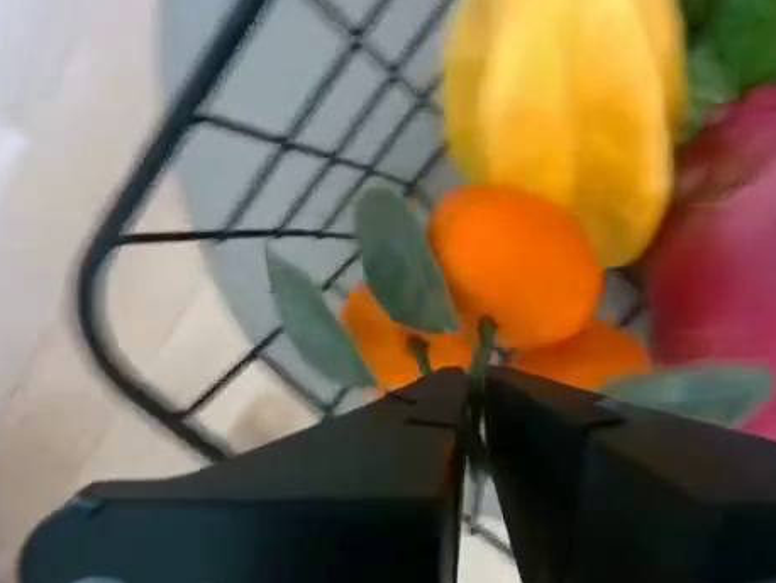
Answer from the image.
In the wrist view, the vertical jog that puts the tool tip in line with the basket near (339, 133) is 4.6 cm up.
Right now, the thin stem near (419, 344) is 4.2 cm from the gripper tips.
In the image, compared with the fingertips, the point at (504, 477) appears lower.
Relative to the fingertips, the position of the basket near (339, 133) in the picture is higher.
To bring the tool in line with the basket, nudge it left.
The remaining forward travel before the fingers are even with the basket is 13.2 cm.
